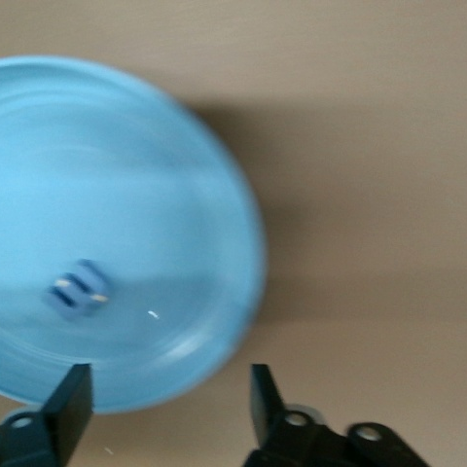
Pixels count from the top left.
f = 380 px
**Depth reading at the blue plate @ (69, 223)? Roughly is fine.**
Roughly 20 centimetres.

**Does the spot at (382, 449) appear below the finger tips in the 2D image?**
Yes.

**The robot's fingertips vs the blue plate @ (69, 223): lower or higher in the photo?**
In the photo, the robot's fingertips appear lower than the blue plate @ (69, 223).

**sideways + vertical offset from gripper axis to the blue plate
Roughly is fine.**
That's 6 centimetres to the left and 7 centimetres up.

